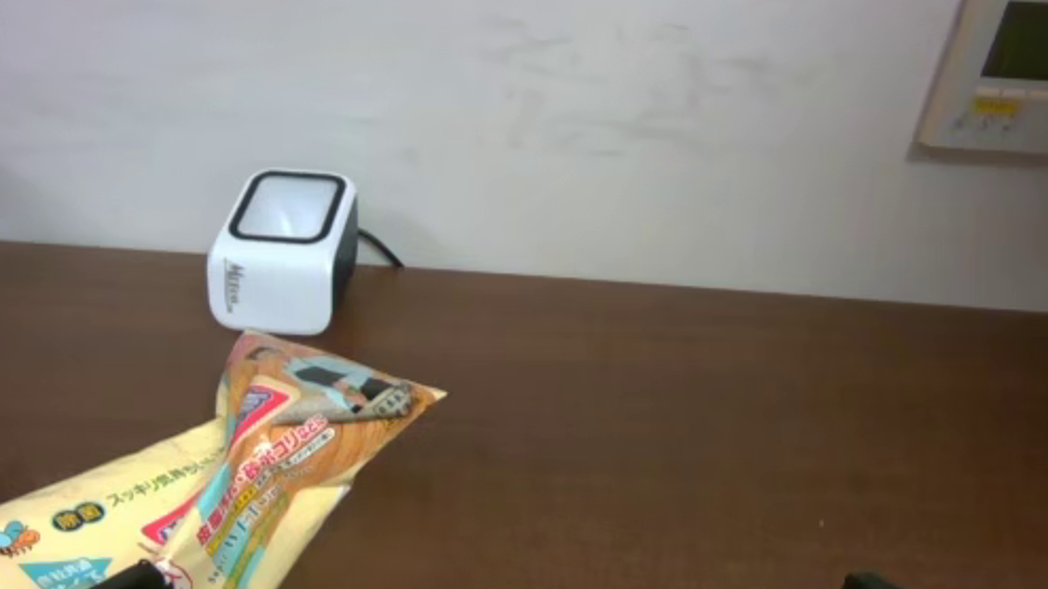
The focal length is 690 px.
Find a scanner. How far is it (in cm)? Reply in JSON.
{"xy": [280, 253], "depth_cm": 47.9}
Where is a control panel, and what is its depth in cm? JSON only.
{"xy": [1044, 58], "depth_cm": 52.1}
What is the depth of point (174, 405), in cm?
41.6
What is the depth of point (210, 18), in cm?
52.7
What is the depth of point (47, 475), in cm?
35.6
